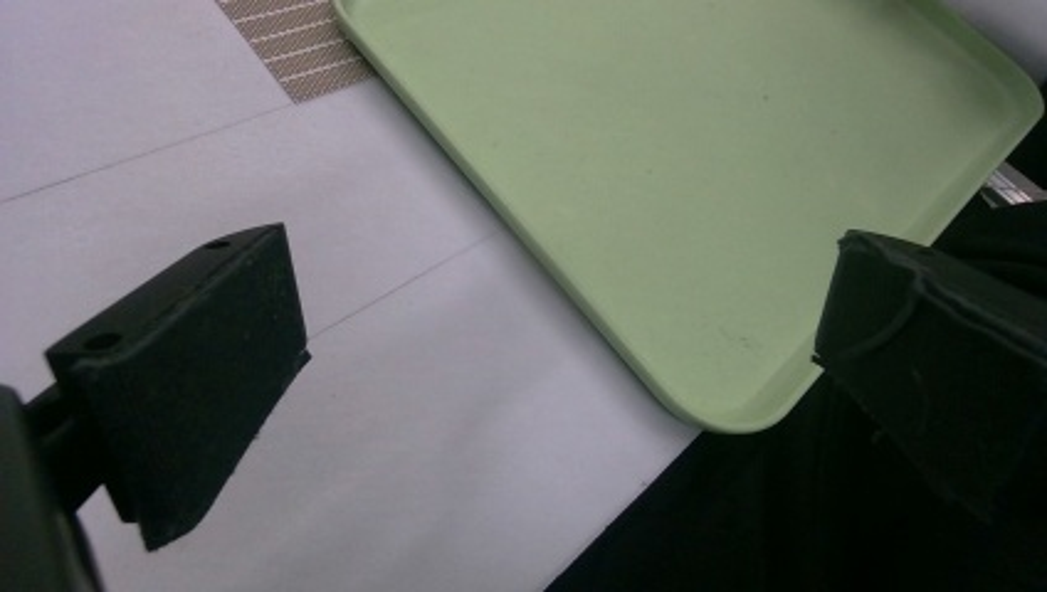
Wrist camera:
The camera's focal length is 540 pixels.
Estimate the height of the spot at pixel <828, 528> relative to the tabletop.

roughly 0.000 metres

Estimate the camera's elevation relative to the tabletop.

roughly 0.171 metres

